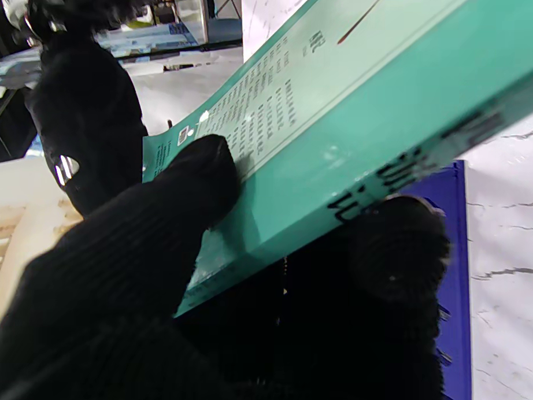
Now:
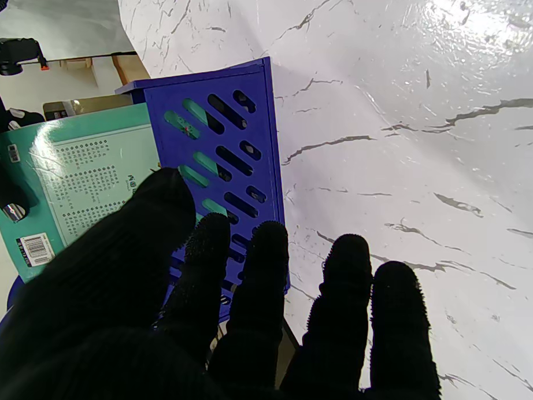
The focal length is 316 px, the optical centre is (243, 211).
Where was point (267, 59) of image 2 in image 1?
[461, 162]
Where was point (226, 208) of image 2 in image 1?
hidden
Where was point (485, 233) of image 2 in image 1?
out of view
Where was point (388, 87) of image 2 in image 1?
out of view
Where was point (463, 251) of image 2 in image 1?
out of view
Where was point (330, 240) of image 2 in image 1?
out of view
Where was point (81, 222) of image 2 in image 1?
hidden
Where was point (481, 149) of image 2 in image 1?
out of view
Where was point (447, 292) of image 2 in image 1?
out of view
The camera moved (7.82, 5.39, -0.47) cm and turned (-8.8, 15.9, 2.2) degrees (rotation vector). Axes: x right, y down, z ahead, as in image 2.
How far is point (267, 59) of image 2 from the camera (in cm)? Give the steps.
Match in image 1: (461, 162)
Lens distortion: small
Corrected for the turn = (461, 162) rotated by (8.8, -15.9, -2.2) degrees = (352, 115)
Parallax in x = 352 - 267 = 85 px
Pixels from centre = 352 - 243 = 109 px
Depth = (focal length * move right - pixels from centre * move ahead) / parallax = (316 * 7.82 - 109 * (-0.47)) / 85 = (2471.12 - (-51.23)) / 85 = 2522.35 / 85 = 29.7 cm
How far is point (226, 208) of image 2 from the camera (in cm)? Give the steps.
Match in image 1: hidden, so can't triangulate
Depth by eye ~ 32.0 cm
